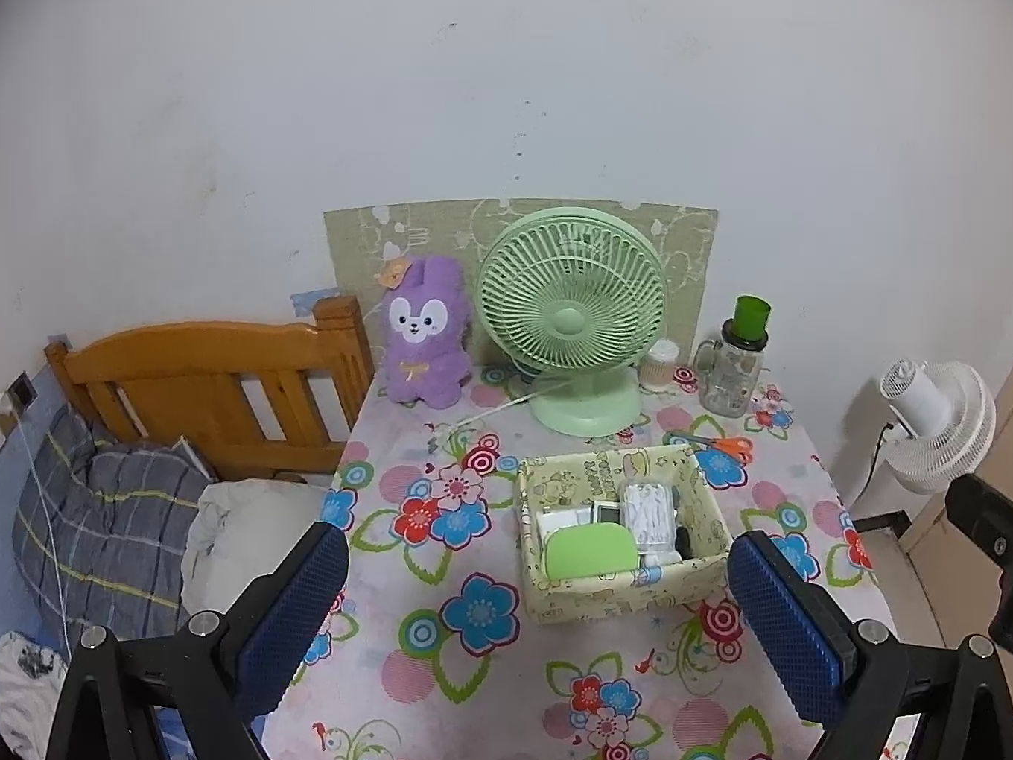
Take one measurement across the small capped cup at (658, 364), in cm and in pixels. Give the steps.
Real span ≈ 8.4 cm
Opposite edges: (650, 388), (667, 339)
Span in the image = √((667 - 650)² + (388 - 339)²) = 52 px
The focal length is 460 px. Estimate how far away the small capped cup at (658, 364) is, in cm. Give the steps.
Depth = focal length × real span / span in the image = 460 × 8.4 / 52 = 74.3 cm
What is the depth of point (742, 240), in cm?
64.5
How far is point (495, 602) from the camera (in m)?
0.45
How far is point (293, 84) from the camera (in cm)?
46.6
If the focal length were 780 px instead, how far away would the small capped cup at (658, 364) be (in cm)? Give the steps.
Depth = focal length × real span / span in the image = 780 × 8.4 / 52 = 126.0 cm
